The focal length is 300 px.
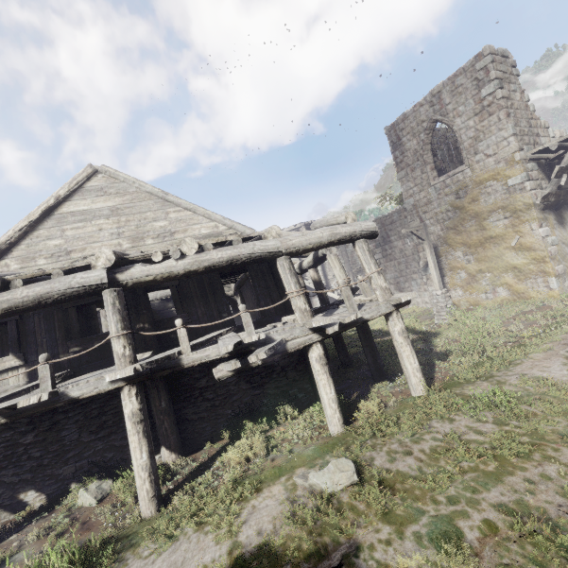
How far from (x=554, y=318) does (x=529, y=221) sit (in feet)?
15.4

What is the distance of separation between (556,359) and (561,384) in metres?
1.45

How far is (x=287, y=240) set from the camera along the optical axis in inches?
316

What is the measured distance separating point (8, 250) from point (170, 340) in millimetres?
5246

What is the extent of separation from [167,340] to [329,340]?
12.1 m

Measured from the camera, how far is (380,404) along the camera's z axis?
8.14 meters

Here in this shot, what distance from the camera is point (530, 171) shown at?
13.4 m

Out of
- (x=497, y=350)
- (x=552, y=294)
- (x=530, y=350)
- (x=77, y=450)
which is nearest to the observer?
(x=77, y=450)

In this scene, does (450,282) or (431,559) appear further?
(450,282)

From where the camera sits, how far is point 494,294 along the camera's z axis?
594 inches

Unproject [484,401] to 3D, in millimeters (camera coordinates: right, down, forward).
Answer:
(4069, 2387, 6235)

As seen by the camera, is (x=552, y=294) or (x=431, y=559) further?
(x=552, y=294)

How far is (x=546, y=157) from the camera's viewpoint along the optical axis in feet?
45.9

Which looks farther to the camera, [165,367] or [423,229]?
[423,229]

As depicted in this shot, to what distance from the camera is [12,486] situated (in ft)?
23.6

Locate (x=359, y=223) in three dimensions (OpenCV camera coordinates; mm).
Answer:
(2165, -1735, 8747)

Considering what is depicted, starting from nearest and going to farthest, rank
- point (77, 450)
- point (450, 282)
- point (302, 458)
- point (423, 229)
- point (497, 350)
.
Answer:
point (302, 458) < point (77, 450) < point (497, 350) < point (423, 229) < point (450, 282)

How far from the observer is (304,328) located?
7.44 metres

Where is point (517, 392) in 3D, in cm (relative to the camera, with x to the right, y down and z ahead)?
(502, 234, 661)

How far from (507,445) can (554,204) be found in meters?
13.5

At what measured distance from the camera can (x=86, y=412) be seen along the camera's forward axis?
783 centimetres

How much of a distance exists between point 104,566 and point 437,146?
24.0 metres

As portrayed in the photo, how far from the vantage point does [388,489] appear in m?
4.80
